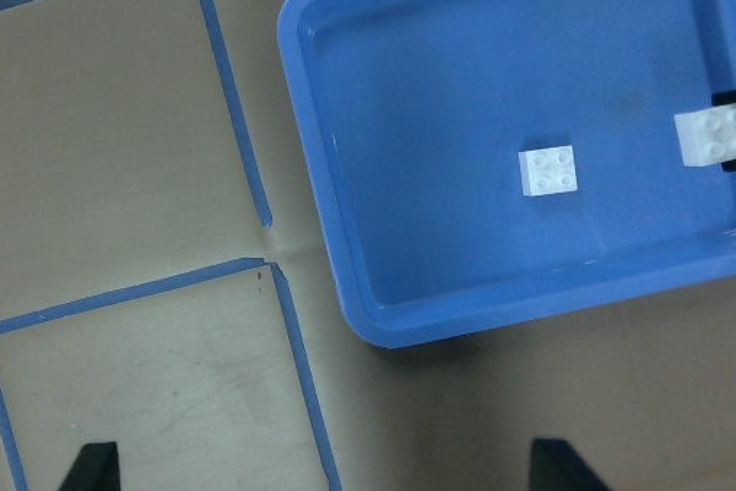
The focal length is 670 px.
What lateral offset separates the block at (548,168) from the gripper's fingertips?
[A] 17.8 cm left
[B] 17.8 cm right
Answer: B
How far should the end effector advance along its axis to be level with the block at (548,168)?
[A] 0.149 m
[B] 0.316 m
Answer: B
